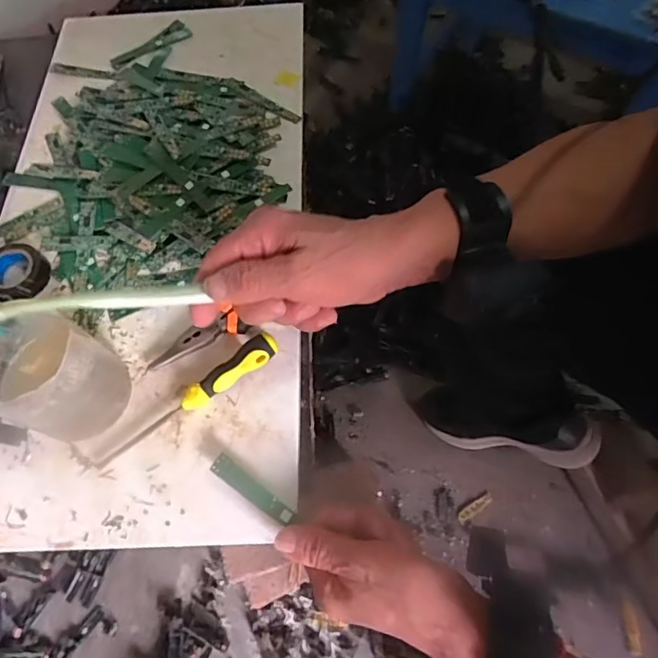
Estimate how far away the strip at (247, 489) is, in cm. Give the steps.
Endpoints: (215, 459), (291, 521)
True span ≈ 7.0 cm
Span in the image = √((291 − 215)² + (521 − 459)²) = 98 px
Focal length ≈ 510 px
Distance from the camera = focal length × true span ÷ span in the image = 510 × 7.0 ÷ 98 = 36.4 cm
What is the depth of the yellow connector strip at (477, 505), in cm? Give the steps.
Endpoints: (458, 520), (490, 493)
True span ≈ 6.3 cm
Span in the image = √((490 − 458)² + (520 − 493)²) = 42 px
Distance from the camera = focal length × true span ÷ span in the image = 510 × 6.3 ÷ 42 = 76.5 cm
